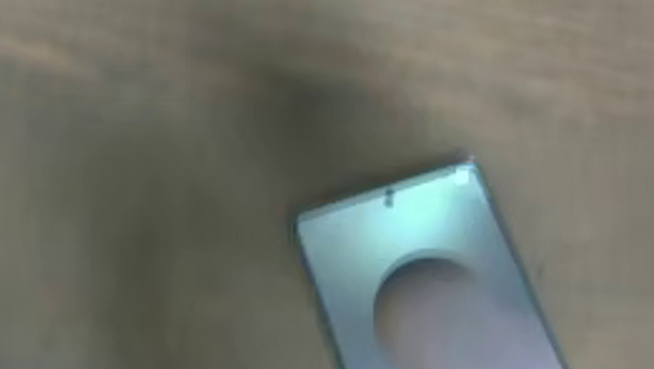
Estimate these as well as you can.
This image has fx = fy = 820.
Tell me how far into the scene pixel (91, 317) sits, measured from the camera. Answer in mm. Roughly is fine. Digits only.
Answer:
285
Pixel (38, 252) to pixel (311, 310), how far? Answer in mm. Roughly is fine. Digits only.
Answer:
97
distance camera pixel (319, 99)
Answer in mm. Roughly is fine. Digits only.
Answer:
327
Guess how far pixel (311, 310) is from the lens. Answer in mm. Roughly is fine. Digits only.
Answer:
296
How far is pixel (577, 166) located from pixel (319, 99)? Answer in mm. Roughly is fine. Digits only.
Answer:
109
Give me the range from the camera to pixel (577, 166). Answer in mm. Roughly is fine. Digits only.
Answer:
332
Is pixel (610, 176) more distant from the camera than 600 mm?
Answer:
no
